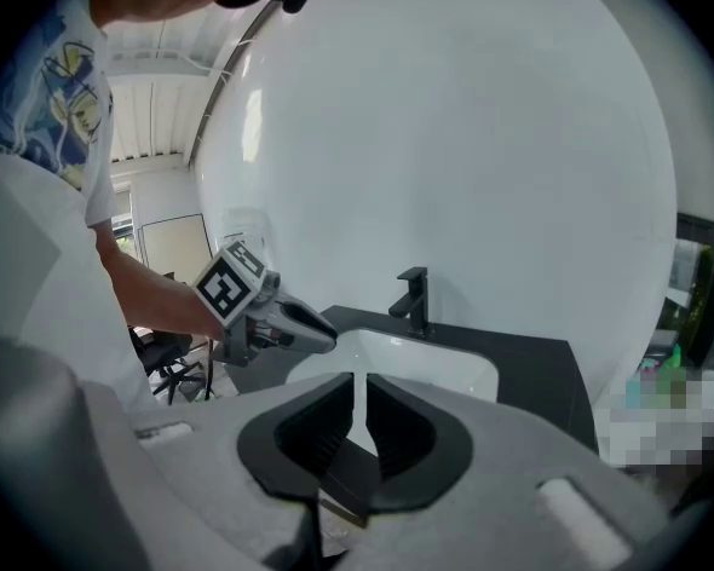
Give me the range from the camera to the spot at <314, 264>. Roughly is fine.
The spot at <314, 264> sits about 77 centimetres away.

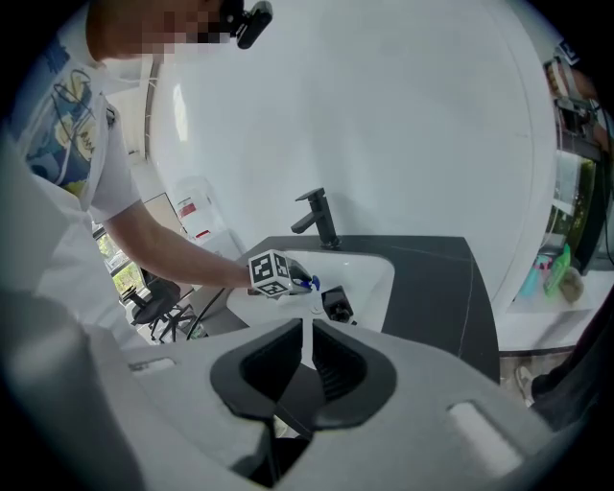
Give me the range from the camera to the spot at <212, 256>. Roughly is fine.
The spot at <212, 256> sits about 27 centimetres away.

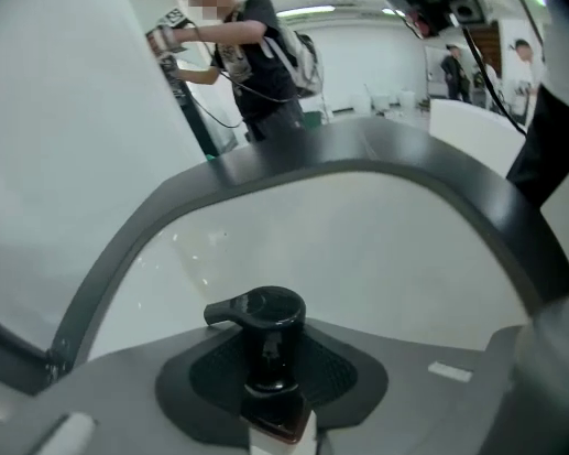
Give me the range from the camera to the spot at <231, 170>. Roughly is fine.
The spot at <231, 170> sits about 22 centimetres away.

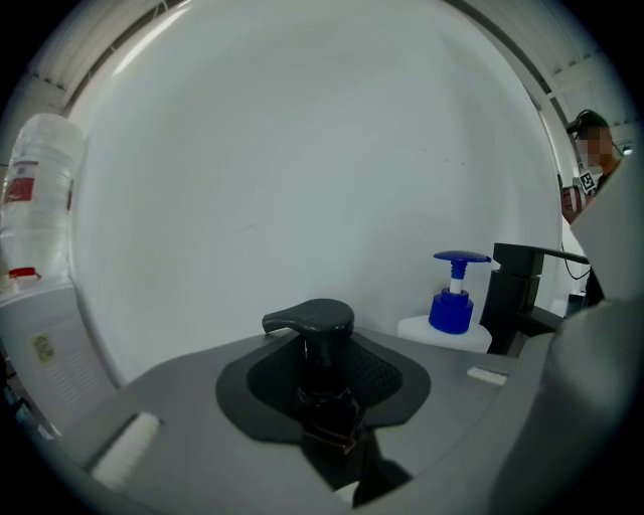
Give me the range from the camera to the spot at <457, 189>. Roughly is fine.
The spot at <457, 189> sits about 13 centimetres away.

